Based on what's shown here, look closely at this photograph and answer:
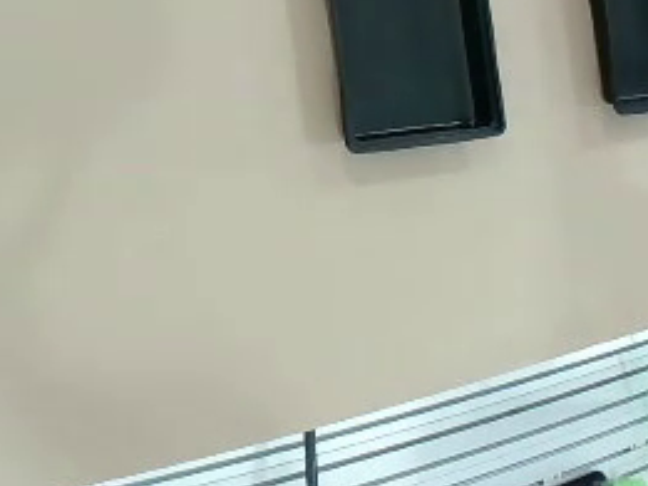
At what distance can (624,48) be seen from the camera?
0.776m

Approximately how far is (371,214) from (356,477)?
29.3 centimetres

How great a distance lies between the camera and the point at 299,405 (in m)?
0.674

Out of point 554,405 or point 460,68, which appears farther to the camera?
point 554,405

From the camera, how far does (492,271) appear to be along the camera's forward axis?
0.732m

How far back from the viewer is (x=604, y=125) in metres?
0.771

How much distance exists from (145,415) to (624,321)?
0.437 metres

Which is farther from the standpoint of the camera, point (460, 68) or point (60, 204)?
point (460, 68)

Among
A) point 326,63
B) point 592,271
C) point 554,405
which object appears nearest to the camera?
point 326,63

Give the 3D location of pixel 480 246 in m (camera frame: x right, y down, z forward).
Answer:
(0.128, 0.003, 0.727)

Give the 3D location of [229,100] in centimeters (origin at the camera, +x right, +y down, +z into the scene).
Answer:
(-6.9, -10.4, 64.4)

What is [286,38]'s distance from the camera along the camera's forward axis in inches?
25.90

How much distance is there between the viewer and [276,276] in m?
0.663

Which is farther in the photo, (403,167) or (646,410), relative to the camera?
(646,410)

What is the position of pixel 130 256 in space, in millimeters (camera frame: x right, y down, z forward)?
(-137, 10, 622)

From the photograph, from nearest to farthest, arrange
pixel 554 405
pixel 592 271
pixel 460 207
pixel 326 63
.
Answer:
pixel 326 63
pixel 460 207
pixel 592 271
pixel 554 405

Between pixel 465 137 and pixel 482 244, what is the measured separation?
3.78 inches

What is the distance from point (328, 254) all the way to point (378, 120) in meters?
0.111

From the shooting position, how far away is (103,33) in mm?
607

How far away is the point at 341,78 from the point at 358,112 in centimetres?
4.1

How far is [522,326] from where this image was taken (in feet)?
2.443

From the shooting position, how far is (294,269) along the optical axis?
2.193 feet

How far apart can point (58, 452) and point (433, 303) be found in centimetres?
31.3
